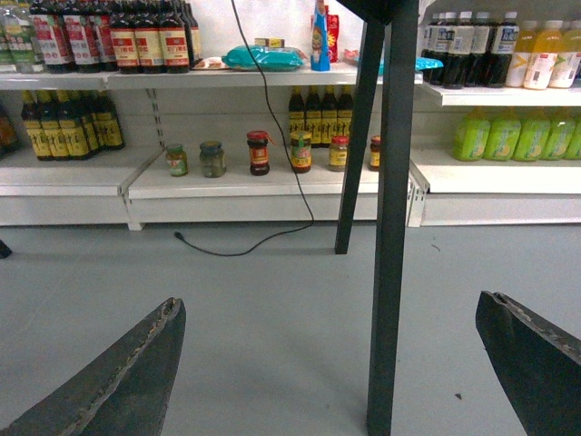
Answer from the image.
how much up/down does the arm need to go, in the gripper frame, to face the black slanted table leg @ (400,35) straight on
up: 4.8 cm

